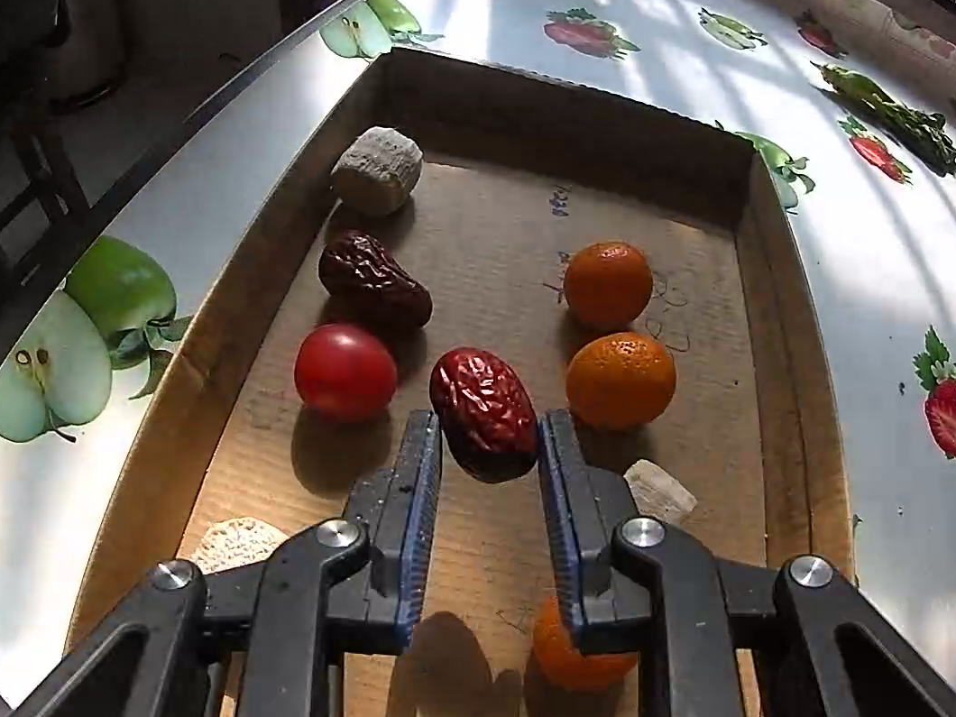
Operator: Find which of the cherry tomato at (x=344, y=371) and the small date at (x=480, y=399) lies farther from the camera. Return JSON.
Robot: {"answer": "cherry tomato"}
